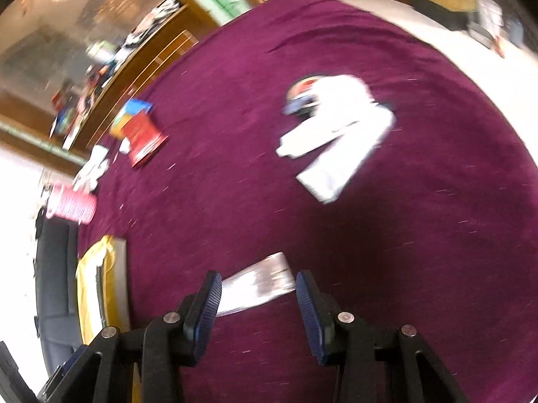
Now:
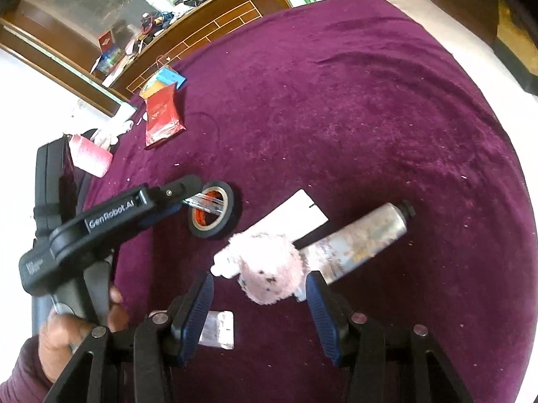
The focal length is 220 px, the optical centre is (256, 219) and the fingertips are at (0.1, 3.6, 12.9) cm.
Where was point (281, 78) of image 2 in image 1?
[245, 70]
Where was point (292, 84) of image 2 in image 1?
[256, 70]
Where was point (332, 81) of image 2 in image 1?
[288, 57]
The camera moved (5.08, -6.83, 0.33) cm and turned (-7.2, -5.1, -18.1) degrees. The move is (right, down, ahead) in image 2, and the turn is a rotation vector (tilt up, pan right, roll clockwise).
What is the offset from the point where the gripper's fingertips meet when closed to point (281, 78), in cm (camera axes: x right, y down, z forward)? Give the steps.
Match in image 1: (245, 70)
Lens distortion: too large to triangulate
Estimated depth ≈ 24.9 cm
Right of the camera ≈ 3.4 cm
Down from the camera ≈ -18.9 cm
Offset = (right, down, depth) − fingertips = (3.4, -18.9, 24.9) − (0.1, 3.6, 12.9) = (3.3, -22.5, 12.0) cm
Would the fingertips close on that exact spot? no
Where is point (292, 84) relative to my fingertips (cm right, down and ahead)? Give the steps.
Match in image 1: (256, 70)
Lens distortion: too large to triangulate
Estimated depth ≈ 23.5 cm
Right of the camera ≈ 4.5 cm
Down from the camera ≈ -17.0 cm
Offset = (right, down, depth) − fingertips = (4.5, -17.0, 23.5) − (0.1, 3.6, 12.9) = (4.4, -20.6, 10.6) cm
Would the fingertips close on that exact spot? no
